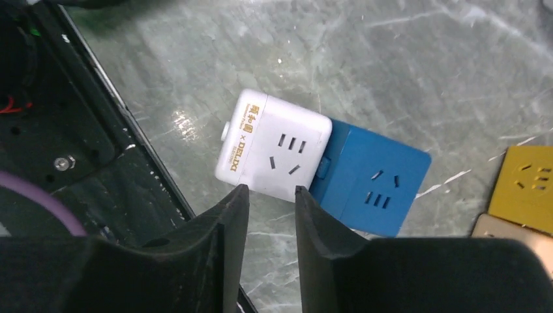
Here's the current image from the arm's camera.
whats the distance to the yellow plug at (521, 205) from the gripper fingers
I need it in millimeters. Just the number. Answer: 189
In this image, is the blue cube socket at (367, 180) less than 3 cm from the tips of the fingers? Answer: no
